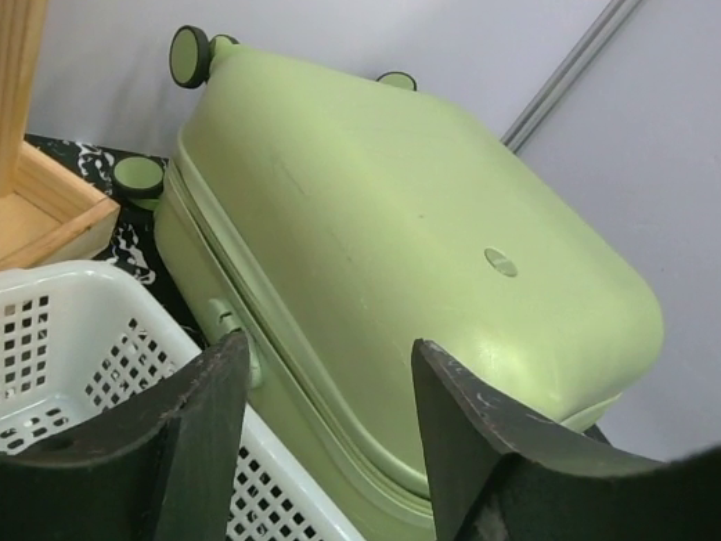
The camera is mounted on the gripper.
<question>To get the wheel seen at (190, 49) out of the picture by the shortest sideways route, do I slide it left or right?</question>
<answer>left</answer>
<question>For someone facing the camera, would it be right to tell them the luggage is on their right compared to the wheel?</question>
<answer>no</answer>
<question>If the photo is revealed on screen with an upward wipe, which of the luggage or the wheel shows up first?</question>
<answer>the luggage</answer>
